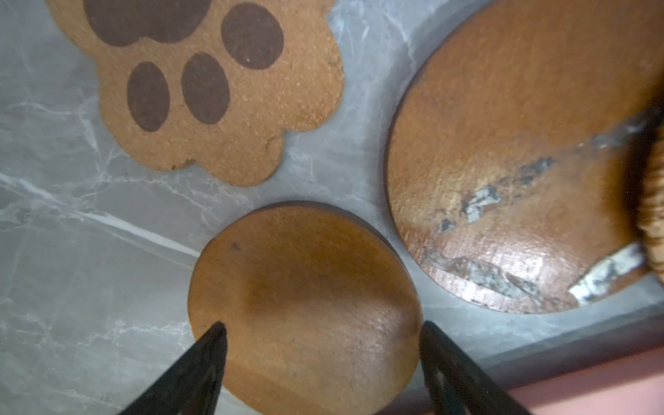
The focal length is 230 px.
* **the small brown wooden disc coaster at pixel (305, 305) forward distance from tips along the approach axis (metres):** 0.013
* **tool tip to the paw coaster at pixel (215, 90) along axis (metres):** 0.041
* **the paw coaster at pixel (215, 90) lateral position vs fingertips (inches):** 1.6 to the left
